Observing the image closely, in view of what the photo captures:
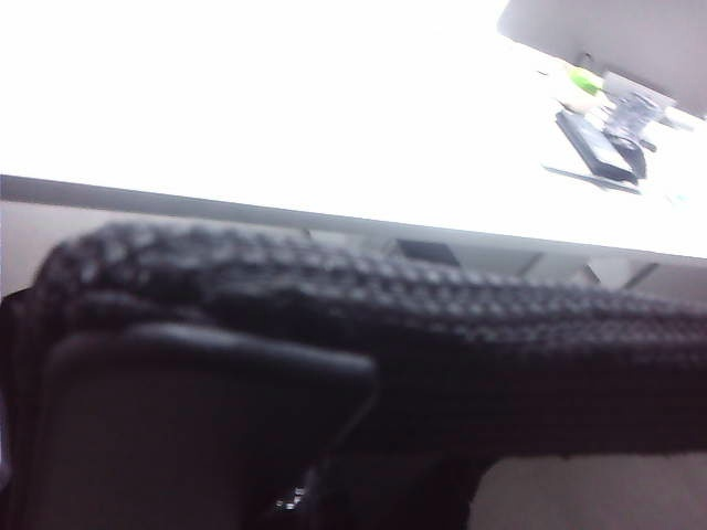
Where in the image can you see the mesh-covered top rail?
(387, 303)

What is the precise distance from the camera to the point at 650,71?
4.745 ft

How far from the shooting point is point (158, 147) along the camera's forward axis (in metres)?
0.42

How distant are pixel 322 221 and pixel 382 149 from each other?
17.2 centimetres

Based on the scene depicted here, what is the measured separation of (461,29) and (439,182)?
0.75 meters

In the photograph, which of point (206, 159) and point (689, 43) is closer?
point (206, 159)

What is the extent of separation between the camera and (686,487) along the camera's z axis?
1.72m

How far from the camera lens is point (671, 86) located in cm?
152.7

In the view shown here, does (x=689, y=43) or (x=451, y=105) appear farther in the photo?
(x=689, y=43)

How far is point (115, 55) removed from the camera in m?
0.48

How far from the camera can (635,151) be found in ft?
3.27

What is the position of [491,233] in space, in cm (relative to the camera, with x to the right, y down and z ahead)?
(14.5, -3.7, 56.8)

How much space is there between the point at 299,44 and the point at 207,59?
18.2 centimetres

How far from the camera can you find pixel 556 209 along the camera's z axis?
0.70 m

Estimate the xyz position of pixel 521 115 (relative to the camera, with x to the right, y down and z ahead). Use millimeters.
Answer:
(291, -277, 922)

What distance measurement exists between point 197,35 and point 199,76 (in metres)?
0.09

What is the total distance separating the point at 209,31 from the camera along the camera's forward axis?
1.962ft

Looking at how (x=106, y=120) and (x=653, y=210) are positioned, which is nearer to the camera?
(x=106, y=120)
